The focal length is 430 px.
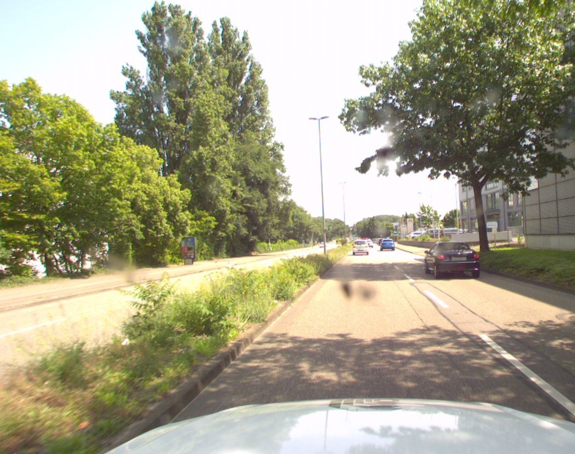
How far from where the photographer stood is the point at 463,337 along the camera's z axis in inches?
242

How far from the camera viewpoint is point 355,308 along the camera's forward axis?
9249 millimetres

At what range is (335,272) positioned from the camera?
20084mm

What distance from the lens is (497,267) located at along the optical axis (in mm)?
16307

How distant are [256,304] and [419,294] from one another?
199 inches

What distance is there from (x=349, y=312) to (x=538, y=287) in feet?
21.1

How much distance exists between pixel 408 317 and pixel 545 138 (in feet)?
45.3

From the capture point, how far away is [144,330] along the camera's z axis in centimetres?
686

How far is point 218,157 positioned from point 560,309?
39.6m

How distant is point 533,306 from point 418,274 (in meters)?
9.06

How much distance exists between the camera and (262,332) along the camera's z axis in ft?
23.6

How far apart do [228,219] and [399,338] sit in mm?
41543

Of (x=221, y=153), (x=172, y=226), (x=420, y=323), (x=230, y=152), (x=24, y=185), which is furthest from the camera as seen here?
(x=230, y=152)

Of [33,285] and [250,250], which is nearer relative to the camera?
[33,285]

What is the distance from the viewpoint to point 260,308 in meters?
7.84

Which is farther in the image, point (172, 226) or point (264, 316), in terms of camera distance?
point (172, 226)

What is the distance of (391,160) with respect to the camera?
20881 mm

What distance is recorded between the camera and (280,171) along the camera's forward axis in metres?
64.1

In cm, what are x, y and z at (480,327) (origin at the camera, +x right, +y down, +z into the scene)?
(323, 166, 670)

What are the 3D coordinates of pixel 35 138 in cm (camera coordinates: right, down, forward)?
(-1240, -439, 2427)

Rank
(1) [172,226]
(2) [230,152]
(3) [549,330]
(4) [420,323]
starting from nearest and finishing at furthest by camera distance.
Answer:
(3) [549,330] → (4) [420,323] → (1) [172,226] → (2) [230,152]

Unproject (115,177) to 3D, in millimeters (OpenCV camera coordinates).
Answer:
(-9396, -2723, 26250)
